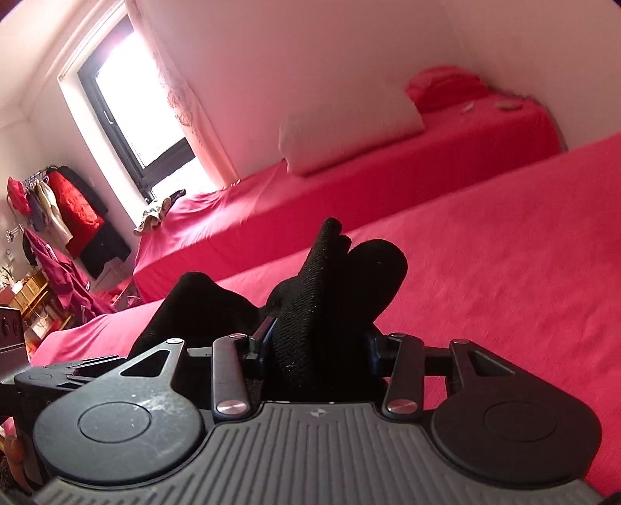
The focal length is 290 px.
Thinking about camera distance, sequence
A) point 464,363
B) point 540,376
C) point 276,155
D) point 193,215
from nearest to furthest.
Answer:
point 464,363 → point 540,376 → point 193,215 → point 276,155

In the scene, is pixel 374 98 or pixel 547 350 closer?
pixel 547 350

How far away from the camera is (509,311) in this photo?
0.756 ft

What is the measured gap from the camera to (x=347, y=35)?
3.720 ft

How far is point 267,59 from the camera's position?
49.12 inches

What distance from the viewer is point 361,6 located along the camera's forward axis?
3.382 ft

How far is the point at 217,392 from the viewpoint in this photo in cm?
6.1

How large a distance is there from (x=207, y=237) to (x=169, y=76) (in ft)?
3.64

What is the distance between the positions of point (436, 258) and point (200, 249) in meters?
0.94

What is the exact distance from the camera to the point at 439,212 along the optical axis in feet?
1.38

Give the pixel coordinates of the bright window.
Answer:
[132, 97]

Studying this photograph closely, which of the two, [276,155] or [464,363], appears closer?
[464,363]

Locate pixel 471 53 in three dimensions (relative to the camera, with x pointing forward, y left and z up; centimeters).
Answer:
(96.8, -74.0, 92.9)

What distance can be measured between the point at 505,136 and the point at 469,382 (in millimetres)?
922

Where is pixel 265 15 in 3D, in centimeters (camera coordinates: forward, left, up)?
(110.4, 25.4, 121.5)

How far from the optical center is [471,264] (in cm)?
30.7

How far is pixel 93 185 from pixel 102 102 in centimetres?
68.6

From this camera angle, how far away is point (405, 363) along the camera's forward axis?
77mm
